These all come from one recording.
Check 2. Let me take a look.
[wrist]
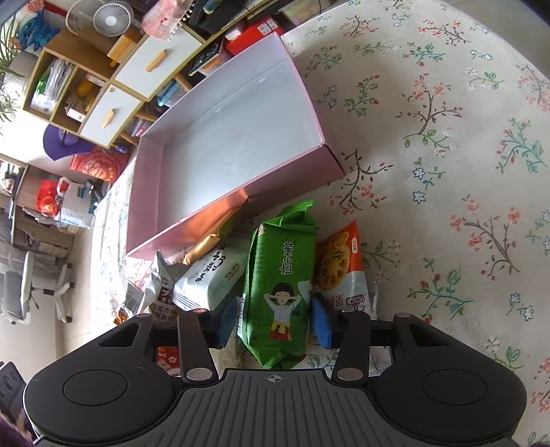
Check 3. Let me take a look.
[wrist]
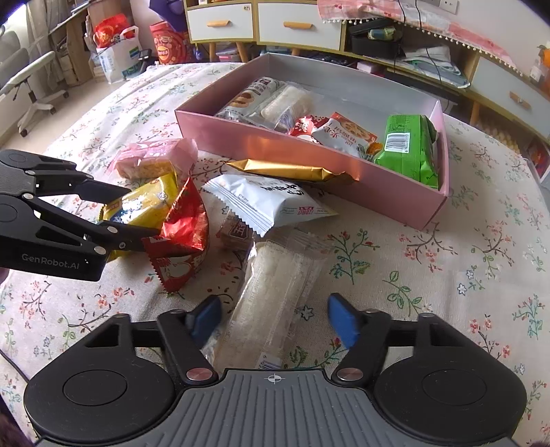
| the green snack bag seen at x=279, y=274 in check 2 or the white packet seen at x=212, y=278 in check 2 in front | green snack bag |
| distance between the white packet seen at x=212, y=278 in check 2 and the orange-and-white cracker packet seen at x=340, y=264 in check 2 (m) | 0.093 |
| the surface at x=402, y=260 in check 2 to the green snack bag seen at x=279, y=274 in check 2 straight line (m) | 0.081 |
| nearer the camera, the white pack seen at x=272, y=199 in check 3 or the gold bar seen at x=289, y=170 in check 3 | white pack |
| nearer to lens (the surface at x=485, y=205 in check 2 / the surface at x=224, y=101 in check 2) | surface at x=485, y=205 in check 2 |
